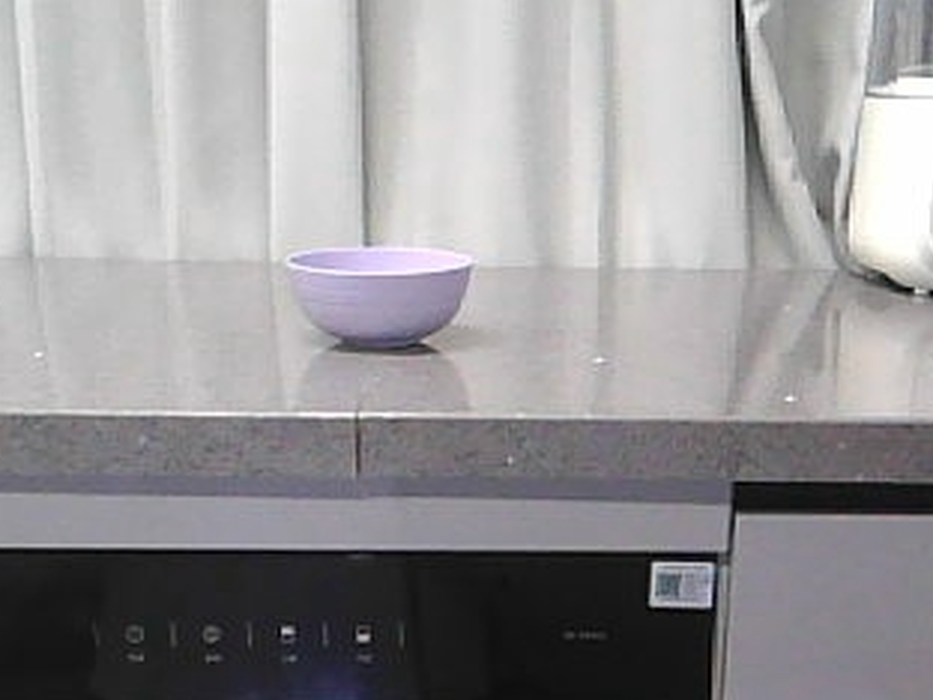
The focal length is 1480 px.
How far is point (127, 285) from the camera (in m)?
1.29
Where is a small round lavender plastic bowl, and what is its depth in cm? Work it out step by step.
Location: (366, 294)
Edges: (294, 296), (462, 296)
Apparent size = 462 - 294 = 168 px
Physical size ≈ 11.5 cm
Depth = focal length × physical size / apparent size = 1480 × 11.5 / 168 = 101.3 cm
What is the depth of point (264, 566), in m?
0.91
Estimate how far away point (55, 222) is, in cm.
144.1
